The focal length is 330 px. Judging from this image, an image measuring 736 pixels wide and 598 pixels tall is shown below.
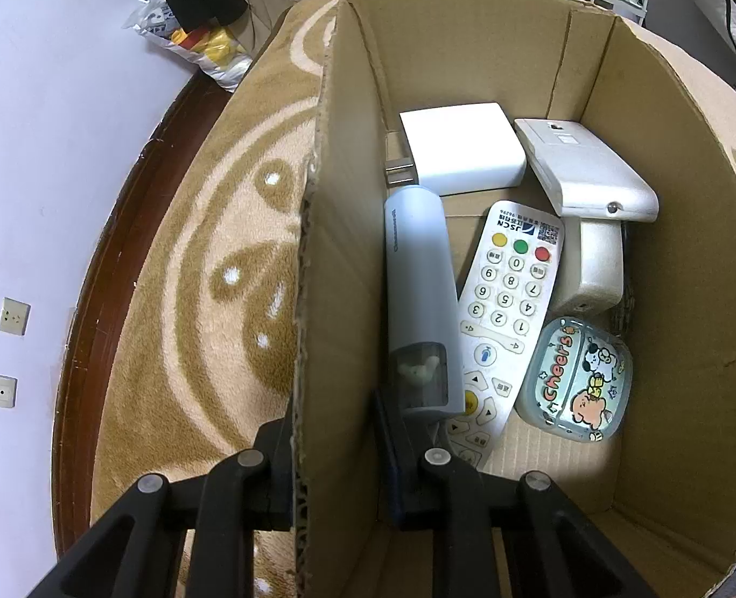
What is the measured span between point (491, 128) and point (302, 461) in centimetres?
17.6

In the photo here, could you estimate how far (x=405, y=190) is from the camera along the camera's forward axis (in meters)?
0.158

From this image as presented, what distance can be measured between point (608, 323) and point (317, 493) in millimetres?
154

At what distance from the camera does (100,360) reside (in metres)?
0.730

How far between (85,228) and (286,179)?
0.848m

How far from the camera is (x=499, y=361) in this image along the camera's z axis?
0.136m

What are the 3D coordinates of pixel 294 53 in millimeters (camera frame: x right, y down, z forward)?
(-71, -259, 271)

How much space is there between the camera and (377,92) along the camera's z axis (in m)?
0.160

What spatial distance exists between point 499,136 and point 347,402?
153mm

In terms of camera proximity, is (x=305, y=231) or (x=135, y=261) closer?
(x=305, y=231)

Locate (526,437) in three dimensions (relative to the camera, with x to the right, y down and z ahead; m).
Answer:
(0.077, 0.064, 0.135)

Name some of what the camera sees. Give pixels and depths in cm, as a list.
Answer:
- cardboard box [324,260]: 7.7 cm

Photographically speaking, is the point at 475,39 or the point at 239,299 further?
the point at 239,299

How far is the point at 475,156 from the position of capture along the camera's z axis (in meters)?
0.152

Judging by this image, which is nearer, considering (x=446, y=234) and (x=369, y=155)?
(x=369, y=155)

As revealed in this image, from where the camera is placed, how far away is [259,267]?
0.200 meters

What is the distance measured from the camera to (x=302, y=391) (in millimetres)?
62

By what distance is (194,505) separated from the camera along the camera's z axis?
0.059 metres
